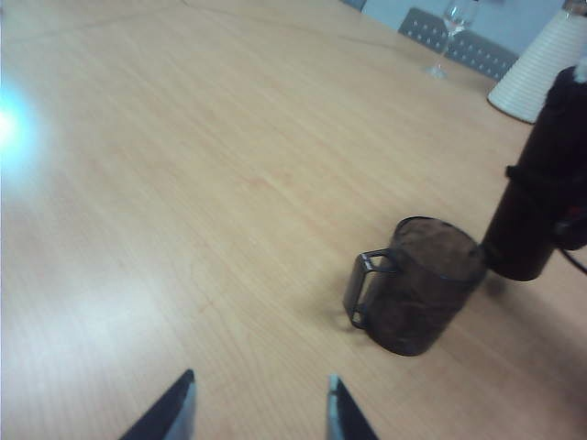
is the surface at (458,258) further away than 0.53 meters from cam
no
How far off is the surface at (424,422) from whoever took this picture? Tell me briefly.
About 0.315 meters from the camera.
How far away does the surface at (33,162) sit from the point where this was shot? Tell me briefly.
Looks like 0.436 meters.
Quick one: the surface at (447,73) nearer the lens than the surface at (494,386)?
no
At what distance from the camera does the surface at (261,199) appear? Tell me briefly.
I'd say 0.485 meters.
